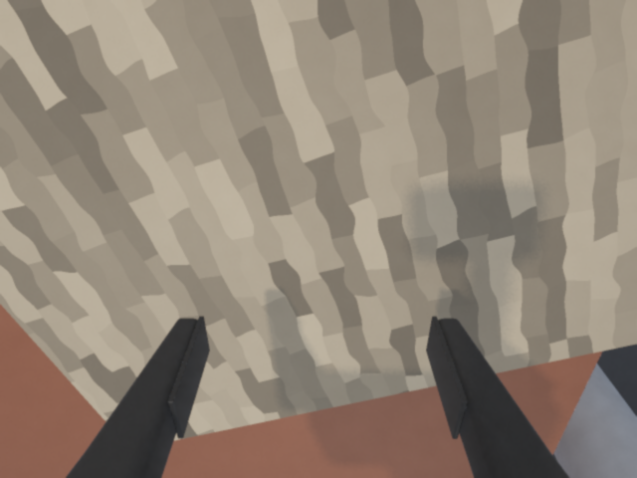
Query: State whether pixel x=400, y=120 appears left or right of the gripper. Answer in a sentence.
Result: That's right.
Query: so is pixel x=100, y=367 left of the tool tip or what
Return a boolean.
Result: true
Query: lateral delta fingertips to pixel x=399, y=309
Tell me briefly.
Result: 4.1 cm to the right to line up with pixel x=399, y=309.
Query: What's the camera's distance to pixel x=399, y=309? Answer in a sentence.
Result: I'd say 21.2 cm.
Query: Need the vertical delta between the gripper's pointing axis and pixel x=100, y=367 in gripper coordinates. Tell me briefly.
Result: 9.0 cm down in the tool frame.
